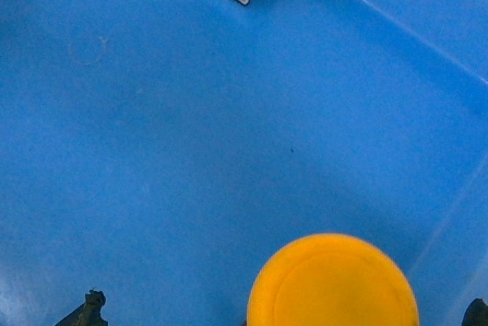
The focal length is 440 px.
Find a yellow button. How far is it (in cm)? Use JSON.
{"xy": [332, 314], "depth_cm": 9.2}
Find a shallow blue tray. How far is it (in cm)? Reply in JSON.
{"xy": [123, 131], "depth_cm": 18.4}
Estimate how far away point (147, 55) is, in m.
0.196
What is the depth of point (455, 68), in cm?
20.4
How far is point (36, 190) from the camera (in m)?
0.174
